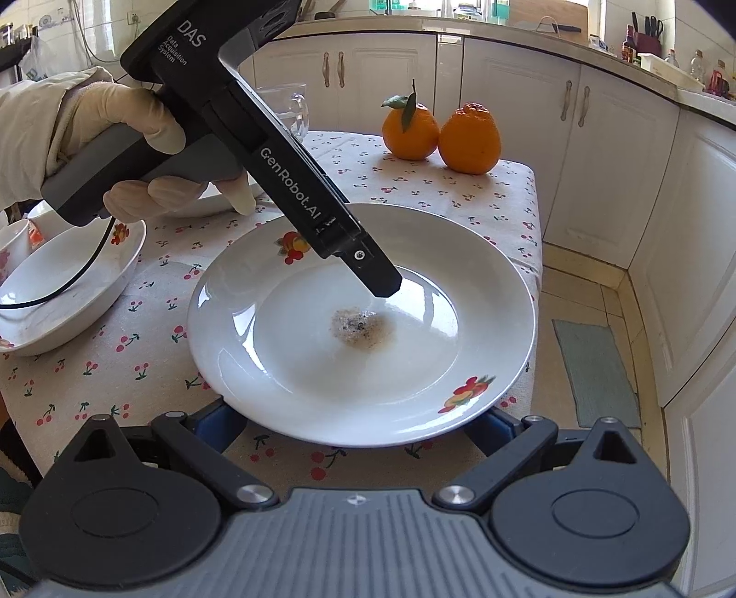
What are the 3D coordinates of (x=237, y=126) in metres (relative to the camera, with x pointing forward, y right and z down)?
(0.106, -0.044, -0.069)

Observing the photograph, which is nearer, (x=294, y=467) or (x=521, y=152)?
(x=294, y=467)

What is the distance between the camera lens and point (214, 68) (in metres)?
0.094

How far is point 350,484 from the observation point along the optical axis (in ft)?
0.427

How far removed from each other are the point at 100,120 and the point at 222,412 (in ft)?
0.484

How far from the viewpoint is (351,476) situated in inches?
5.22

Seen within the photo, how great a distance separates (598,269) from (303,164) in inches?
52.64

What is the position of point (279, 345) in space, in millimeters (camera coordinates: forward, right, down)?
(158, -36, 14)

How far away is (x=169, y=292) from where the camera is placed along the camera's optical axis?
8.80 inches

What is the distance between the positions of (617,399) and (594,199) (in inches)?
26.20

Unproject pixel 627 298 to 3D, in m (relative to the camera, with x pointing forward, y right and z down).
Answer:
(0.955, 0.982, -0.062)

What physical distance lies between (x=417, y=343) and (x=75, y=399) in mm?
204

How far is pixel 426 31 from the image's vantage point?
2.601 ft

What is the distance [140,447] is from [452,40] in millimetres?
1206

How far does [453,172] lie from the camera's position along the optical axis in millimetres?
392

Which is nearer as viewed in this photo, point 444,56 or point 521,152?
point 444,56

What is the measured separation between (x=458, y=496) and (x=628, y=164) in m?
1.245

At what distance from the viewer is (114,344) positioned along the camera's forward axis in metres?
0.184

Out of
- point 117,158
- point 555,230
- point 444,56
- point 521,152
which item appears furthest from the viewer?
point 555,230

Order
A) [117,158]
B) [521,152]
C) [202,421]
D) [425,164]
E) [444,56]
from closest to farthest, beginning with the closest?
[202,421] < [117,158] < [425,164] < [444,56] < [521,152]

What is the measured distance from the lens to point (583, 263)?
1.080 meters

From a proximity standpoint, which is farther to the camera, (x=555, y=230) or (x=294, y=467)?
(x=555, y=230)

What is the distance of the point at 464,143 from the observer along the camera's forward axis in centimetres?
35.9
